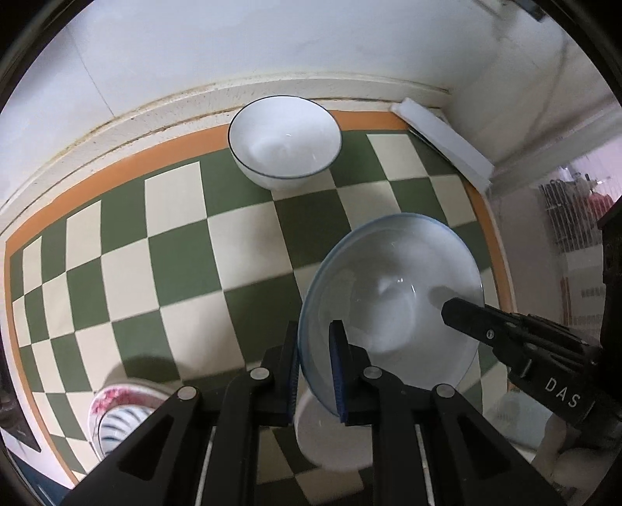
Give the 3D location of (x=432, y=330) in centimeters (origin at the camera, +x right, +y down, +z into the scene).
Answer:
(8.0, 4.5, 14.0)

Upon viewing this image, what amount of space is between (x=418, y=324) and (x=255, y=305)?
164mm

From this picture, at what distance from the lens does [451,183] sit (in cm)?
32.4

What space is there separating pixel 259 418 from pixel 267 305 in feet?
0.612

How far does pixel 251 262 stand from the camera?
249 millimetres

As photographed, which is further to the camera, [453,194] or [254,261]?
[453,194]

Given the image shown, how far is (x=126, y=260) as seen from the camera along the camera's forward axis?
221 millimetres

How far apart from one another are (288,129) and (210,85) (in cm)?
13.4

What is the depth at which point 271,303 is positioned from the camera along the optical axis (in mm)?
246

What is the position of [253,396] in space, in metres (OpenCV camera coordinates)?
(-0.019, 0.041, 0.064)

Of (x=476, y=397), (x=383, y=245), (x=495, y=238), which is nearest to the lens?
(x=383, y=245)

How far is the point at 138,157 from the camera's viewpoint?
9.53 inches

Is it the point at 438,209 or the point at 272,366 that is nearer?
the point at 272,366

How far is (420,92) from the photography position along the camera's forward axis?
12.45 inches

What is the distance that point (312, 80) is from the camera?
26.9 centimetres

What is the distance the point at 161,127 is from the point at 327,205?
271 mm

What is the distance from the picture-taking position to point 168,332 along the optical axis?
0.220 metres

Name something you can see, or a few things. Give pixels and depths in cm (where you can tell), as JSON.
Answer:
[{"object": "striped dish", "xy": [116, 428]}, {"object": "dark-rimmed white bowl", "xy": [285, 141], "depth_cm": 27.2}, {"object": "flowery pink plate", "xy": [116, 401]}, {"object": "checkered mat", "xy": [241, 249], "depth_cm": 25.0}, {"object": "blue-rimmed bowl", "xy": [393, 295], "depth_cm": 15.0}]
